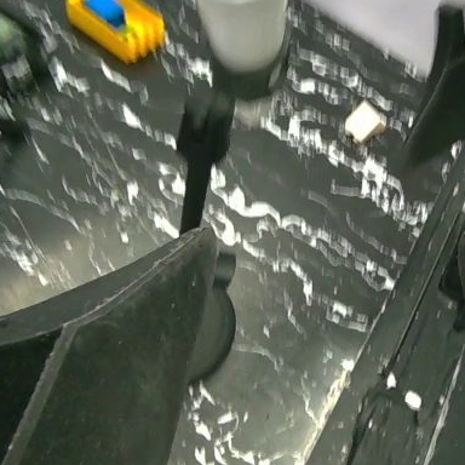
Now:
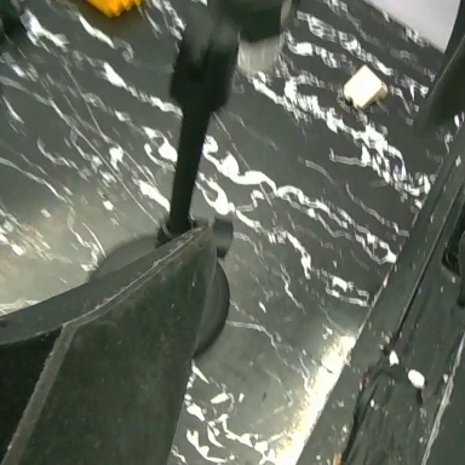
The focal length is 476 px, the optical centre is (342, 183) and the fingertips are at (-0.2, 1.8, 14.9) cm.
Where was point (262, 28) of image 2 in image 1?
[254, 92]
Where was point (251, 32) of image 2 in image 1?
[245, 95]
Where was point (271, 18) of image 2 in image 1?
[261, 86]
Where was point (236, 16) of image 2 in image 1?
[230, 88]
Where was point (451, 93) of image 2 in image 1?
[428, 137]
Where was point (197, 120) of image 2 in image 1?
[200, 170]
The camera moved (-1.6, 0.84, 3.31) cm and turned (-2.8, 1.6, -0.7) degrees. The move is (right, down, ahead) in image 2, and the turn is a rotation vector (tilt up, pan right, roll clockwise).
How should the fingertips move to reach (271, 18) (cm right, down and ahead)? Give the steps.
In image 1: (261, 86)
Lens distortion: small
With the camera's turn undone = (261, 86) rotated by (2.8, -1.6, 0.7) degrees = (248, 60)
Shift in y = 60 - 18 = 42 px
Pixels from centre = 60 - 183 = -123 px
Depth = (focal length * move down - pixels from centre * move ahead) / shift = (476 * 0.84 - (-123) * 3.31) / 42 = (399.84 - (-407.13)) / 42 = 806.97 / 42 = 19.2 cm
Right of the camera = (x - centre x) * depth / focal length = (271 - 342) * 19.2 / 476 = -2.9 cm
Down from the camera = (y - centre y) * depth / focal length = (18 - 183) * 19.2 / 476 = -6.7 cm
Offset = (right, down, depth) - fingertips = (-2.9, -6.7, 19.2) - (-0.2, 1.8, 14.9) = (-2.7, -8.5, 4.3) cm
Between the fingers? no
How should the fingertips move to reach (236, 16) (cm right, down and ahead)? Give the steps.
In image 1: (230, 88)
Lens distortion: small
With the camera's turn undone = (230, 88) rotated by (2.8, -1.6, 0.7) degrees = (216, 61)
Shift in y = 61 - 16 = 45 px
Pixels from centre = 61 - 183 = -122 px
Depth = (focal length * move down - pixels from centre * move ahead) / shift = (476 * 0.84 - (-122) * 3.31) / 45 = (399.84 - (-403.82)) / 45 = 803.66 / 45 = 17.9 cm
Right of the camera = (x - centre x) * depth / focal length = (236 - 342) * 17.9 / 476 = -4.0 cm
Down from the camera = (y - centre y) * depth / focal length = (16 - 183) * 17.9 / 476 = -6.3 cm
Offset = (right, down, depth) - fingertips = (-4.0, -6.3, 17.9) - (-0.2, 1.8, 14.9) = (-3.8, -8.1, 3.0) cm
Between the fingers? no
